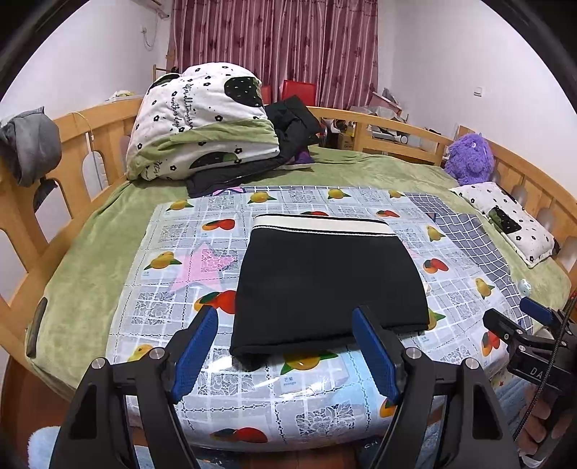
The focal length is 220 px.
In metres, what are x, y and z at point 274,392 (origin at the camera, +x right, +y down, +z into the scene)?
(-0.015, 0.187, 0.252)

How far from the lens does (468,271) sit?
0.45m

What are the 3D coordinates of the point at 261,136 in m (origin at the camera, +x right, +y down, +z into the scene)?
(-0.086, -0.412, 0.719)

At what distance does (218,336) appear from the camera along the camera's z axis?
0.31 metres

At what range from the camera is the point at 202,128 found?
644 mm

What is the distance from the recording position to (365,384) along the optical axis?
259mm

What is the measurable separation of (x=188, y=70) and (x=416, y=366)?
118.5 cm

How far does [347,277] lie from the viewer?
0.36 metres

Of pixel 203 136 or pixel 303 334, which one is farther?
pixel 203 136

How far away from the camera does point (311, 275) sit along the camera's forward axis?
1.183ft

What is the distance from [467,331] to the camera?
1.015 ft

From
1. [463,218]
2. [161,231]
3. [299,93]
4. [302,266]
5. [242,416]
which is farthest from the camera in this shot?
[299,93]

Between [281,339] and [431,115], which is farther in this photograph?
[431,115]

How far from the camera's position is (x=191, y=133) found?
641 millimetres

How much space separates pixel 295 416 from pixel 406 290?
270 mm

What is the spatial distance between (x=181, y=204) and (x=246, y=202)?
20.1cm

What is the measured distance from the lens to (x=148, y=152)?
65.3cm

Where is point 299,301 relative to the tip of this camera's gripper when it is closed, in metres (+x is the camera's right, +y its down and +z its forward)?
(0.020, 0.039, 0.190)

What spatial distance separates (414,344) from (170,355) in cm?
37.2

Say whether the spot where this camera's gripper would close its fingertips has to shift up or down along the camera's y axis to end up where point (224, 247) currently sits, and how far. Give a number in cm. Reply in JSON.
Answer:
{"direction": "up", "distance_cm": 4.3}

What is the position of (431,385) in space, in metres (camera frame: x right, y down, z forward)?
(0.050, 0.046, 0.054)

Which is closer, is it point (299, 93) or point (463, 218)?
point (463, 218)

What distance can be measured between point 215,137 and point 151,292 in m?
0.55

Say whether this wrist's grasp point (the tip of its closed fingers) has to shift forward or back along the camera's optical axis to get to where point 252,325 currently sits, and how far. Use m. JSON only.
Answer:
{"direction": "forward", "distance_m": 0.158}

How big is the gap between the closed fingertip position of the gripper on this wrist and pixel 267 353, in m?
0.17

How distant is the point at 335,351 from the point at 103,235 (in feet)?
2.19

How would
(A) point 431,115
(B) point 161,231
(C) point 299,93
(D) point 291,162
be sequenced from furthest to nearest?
(C) point 299,93, (A) point 431,115, (D) point 291,162, (B) point 161,231
